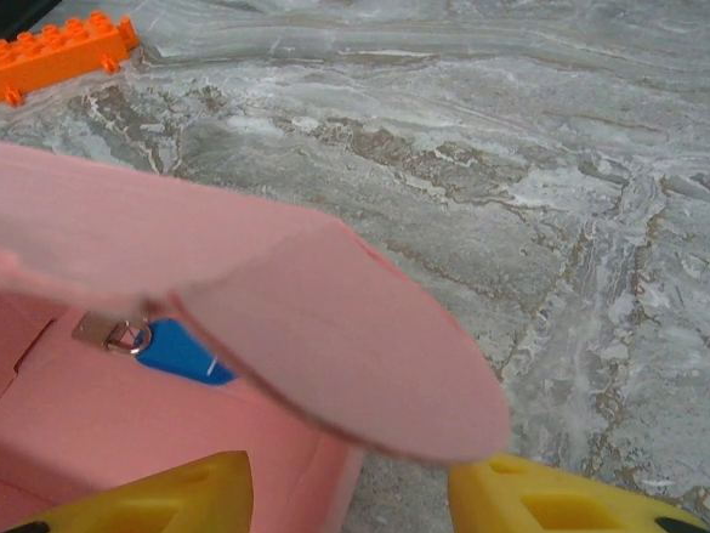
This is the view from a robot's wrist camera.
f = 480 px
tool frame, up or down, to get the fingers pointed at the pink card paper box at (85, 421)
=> down
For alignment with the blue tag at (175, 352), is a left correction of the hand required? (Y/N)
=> Y.
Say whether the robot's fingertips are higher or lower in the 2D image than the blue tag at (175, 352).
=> Lower.
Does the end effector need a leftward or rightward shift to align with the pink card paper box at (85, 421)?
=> left
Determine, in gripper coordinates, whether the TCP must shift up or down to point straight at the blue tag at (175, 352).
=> down
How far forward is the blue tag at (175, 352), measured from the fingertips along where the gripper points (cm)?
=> 9.3
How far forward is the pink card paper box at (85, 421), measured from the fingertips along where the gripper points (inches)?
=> 2.8
